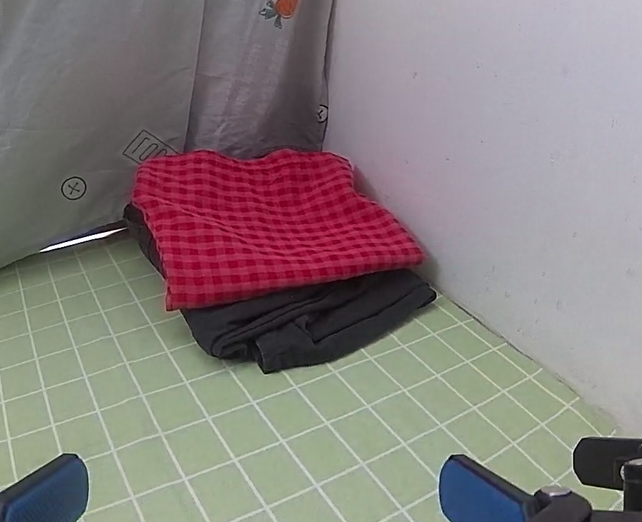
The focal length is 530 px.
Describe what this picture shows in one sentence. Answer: A folded red checked cloth lies on top of a folded dark garment on a green tiled floor, in a corner between a grey printed curtain and a white wall, with parts of a gripper at the bottom edge.
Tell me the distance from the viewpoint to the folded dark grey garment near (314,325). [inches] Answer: approximately 18.2 inches
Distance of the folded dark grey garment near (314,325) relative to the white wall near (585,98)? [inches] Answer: approximately 12.1 inches
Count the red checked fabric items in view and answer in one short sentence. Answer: There is one red checked fabric item.
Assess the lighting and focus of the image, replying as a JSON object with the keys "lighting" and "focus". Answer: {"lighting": "bright enough to see the scene clearly, with soft shadows", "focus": "mostly clear, with slightly soft fine detail"}
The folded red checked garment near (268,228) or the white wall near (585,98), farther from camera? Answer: the folded red checked garment
